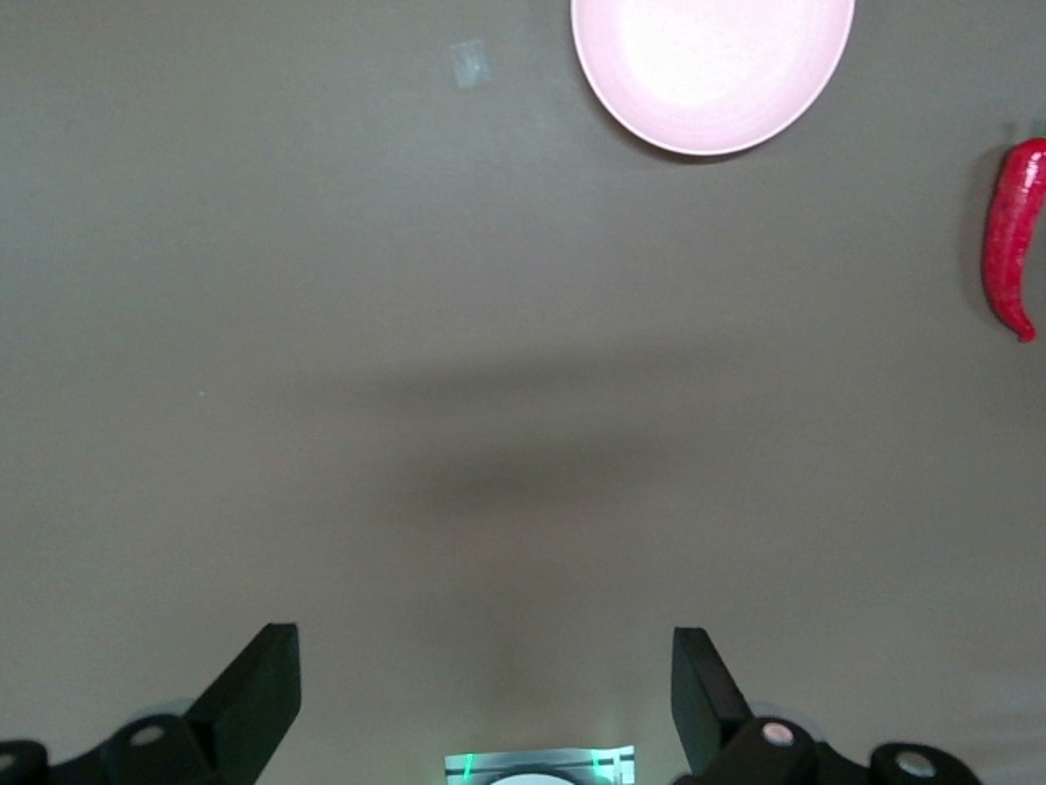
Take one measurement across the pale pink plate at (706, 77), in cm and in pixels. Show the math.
Actual size ~ 17.5 cm
Edges: (587, 77), (829, 77)
Size in pixels = 829 - 587 = 242 px
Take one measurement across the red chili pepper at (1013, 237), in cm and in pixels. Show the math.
Actual size ~ 14.0 cm
Edges: (1007, 326), (1020, 144)
Size in pixels = sqrt((1020 - 1007)**2 + (326 - 144)**2) = 182 px
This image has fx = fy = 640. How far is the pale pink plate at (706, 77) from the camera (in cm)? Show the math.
Distance = focal length * actual size / size in pixels = 640 * 17.5 / 242 = 46.3 cm
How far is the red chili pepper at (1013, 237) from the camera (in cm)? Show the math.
Distance = focal length * actual size / size in pixels = 640 * 14.0 / 182 = 49.2 cm
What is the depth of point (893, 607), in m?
0.589
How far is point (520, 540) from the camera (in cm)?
57.2
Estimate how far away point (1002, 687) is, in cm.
61.2
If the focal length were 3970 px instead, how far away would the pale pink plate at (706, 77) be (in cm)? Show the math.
Distance = focal length * actual size / size in pixels = 3970 * 17.5 / 242 = 287.1 cm
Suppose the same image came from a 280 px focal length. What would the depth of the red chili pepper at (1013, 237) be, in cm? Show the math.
Distance = focal length * actual size / size in pixels = 280 * 14.0 / 182 = 21.5 cm
